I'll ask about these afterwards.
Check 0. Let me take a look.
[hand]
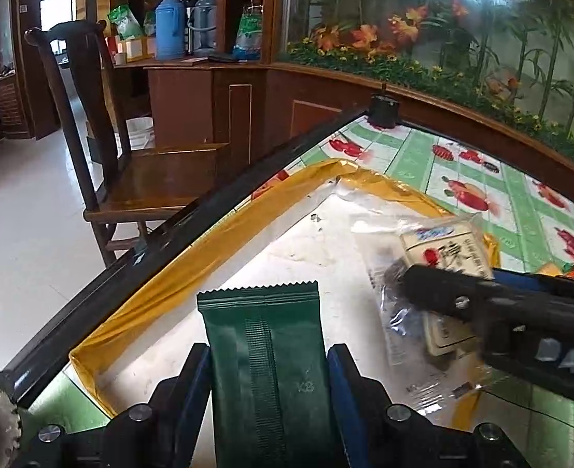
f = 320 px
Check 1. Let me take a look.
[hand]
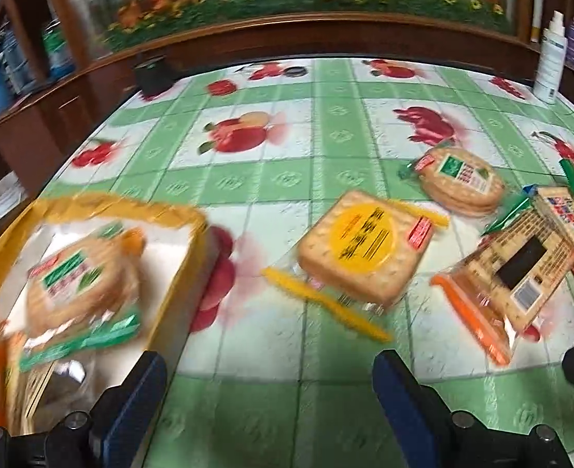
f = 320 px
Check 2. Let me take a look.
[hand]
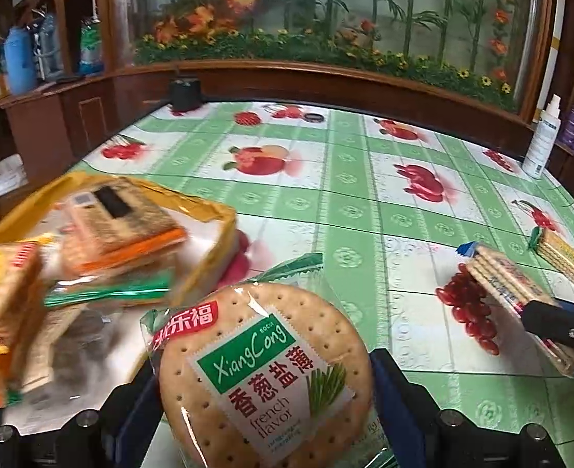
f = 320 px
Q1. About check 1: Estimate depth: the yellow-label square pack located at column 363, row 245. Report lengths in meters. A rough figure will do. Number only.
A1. 0.18

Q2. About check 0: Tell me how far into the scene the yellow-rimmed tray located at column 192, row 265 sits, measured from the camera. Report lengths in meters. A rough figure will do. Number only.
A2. 0.19

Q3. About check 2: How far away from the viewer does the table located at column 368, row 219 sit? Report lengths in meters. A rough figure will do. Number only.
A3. 0.30

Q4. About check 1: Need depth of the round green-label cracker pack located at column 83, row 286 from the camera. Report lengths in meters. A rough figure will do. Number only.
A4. 0.15

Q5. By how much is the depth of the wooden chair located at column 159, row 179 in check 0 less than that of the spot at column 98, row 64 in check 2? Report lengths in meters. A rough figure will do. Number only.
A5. 0.20

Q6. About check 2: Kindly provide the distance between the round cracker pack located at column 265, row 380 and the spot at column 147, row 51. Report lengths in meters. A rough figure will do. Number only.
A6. 1.43

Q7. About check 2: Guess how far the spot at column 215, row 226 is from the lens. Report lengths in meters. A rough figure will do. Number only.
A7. 0.23

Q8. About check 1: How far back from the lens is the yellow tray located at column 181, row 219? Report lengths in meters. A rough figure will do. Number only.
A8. 0.20

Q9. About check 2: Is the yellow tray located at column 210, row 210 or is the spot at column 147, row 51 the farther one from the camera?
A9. spot at column 147, row 51

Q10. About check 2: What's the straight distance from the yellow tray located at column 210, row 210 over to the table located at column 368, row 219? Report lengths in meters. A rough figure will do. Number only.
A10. 0.15

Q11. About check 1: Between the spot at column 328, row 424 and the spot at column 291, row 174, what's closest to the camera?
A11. spot at column 328, row 424

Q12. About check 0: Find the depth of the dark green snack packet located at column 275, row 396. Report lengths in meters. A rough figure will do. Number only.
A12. 0.10

